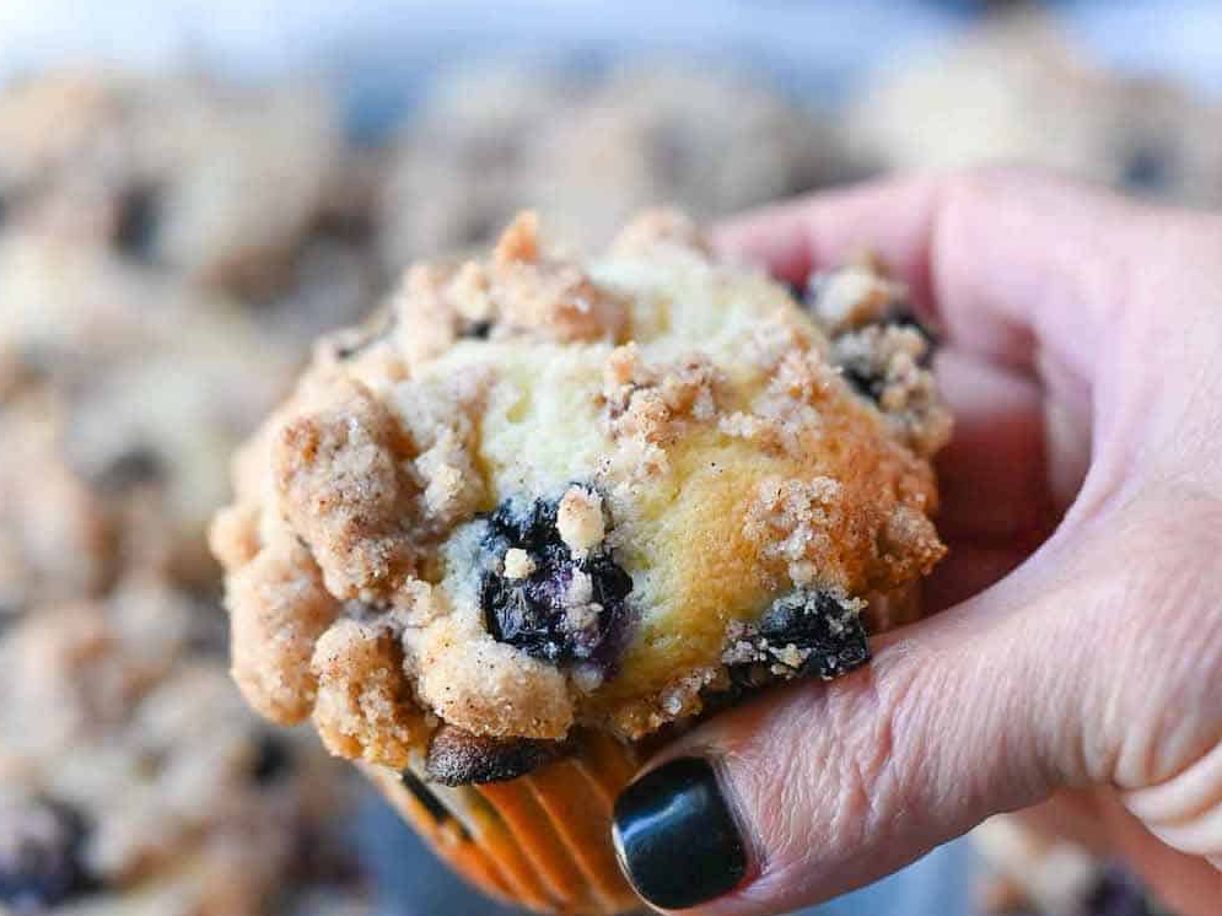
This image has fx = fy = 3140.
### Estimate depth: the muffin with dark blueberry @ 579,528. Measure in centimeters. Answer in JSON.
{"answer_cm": 31.7}

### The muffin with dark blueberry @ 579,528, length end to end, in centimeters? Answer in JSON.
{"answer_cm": 8.0}

